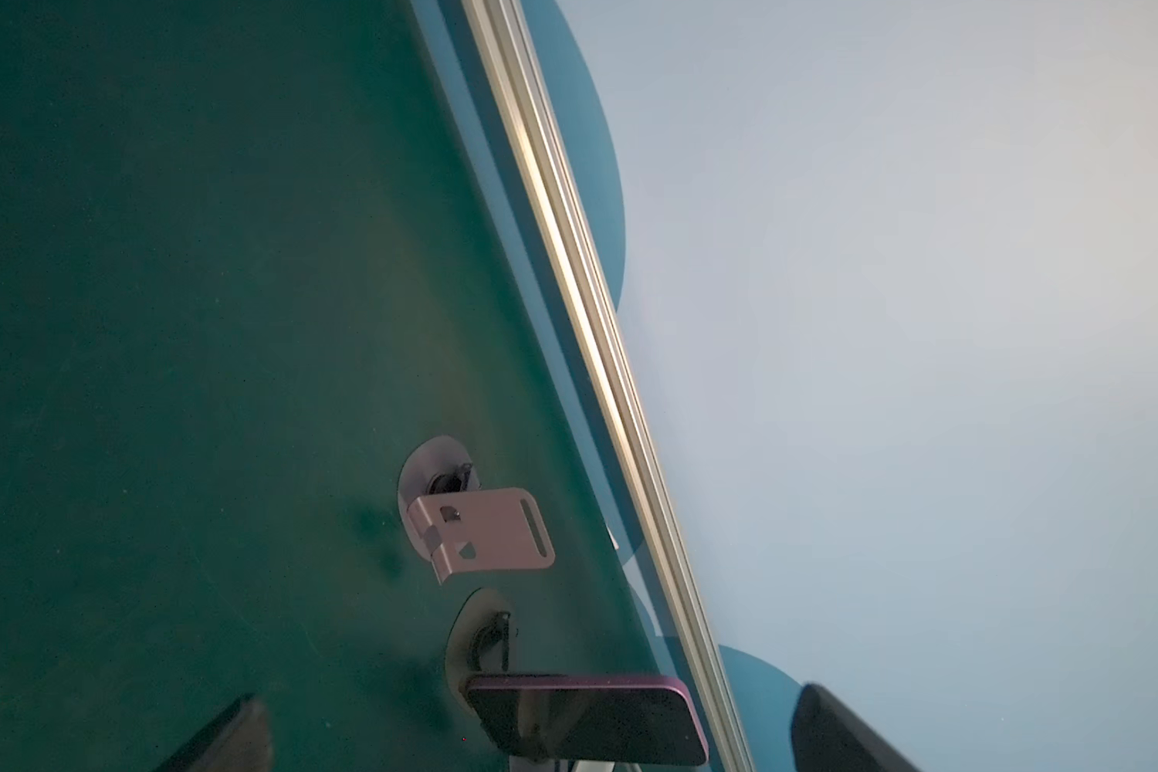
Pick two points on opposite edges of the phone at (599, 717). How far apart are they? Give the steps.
Real size ≈ 14.4 cm
Opposite edges: (477, 713), (699, 721)
Size in pixels = sqrt((699 - 477)^2 + (721 - 713)^2) = 222 px
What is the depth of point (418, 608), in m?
0.351
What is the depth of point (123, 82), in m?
0.239
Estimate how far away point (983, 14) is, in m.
0.294
